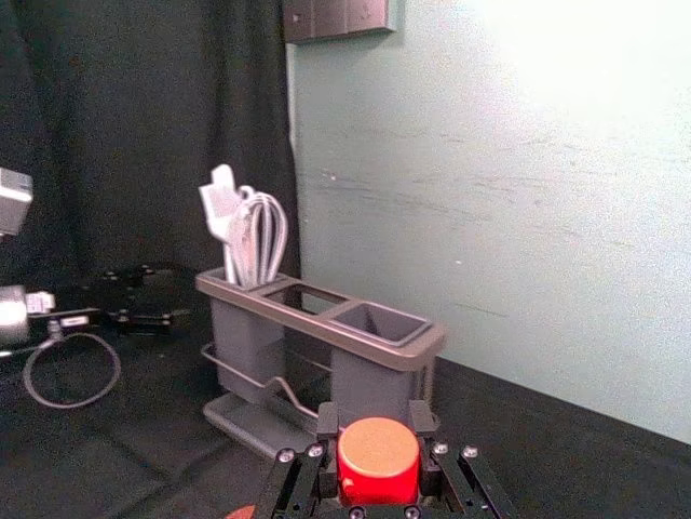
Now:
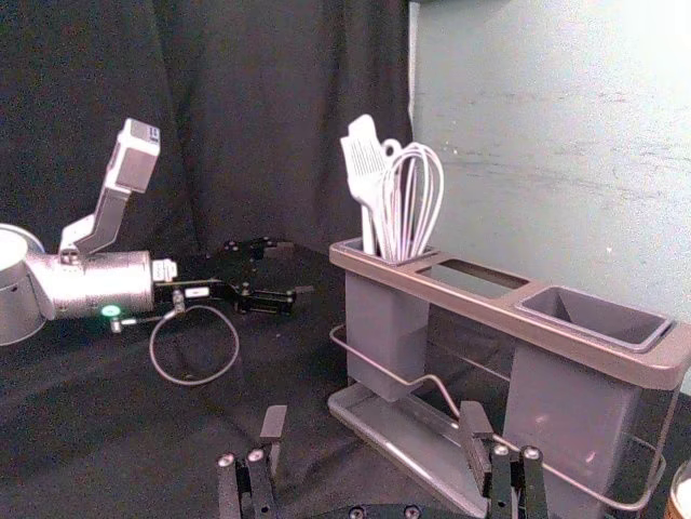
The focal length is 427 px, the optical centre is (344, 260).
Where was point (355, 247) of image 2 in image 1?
[218, 276]
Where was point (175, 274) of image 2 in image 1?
[51, 305]
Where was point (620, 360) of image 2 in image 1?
[385, 353]
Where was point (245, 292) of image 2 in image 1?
[123, 318]
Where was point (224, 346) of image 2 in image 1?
[104, 369]
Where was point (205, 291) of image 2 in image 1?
[83, 319]
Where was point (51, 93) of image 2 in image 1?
out of view
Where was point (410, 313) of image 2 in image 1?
[266, 329]
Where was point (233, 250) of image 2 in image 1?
[112, 279]
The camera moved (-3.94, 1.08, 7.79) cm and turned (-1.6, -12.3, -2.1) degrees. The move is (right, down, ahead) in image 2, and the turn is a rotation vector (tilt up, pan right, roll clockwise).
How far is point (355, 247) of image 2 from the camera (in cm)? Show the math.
In image 1: (218, 276)
Lens distortion: small
Corrected for the turn = (218, 276) rotated by (1.6, 12.3, 2.1) degrees = (313, 261)
Disparity in x = 313 − 355 = -42 px
Pixels from centre = 313 − 344 = -31 px
Depth = (focal length × move right − pixels from centre × move ahead) / disparity = (427 × (-3.94) − (-31) × 7.79) / (-42) = (-1682.38 − (-241.49)) / (-42) = -1440.89 / (-42) = 34.3 cm
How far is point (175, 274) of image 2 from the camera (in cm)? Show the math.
In image 1: (51, 305)
Lens distortion: small
Corrected for the turn = (51, 305) rotated by (1.6, 12.3, 2.1) degrees = (170, 281)
Disparity in y = 281 − 274 = 7 px, too small to triangulate
Estimated depth ≈ 39.9 cm
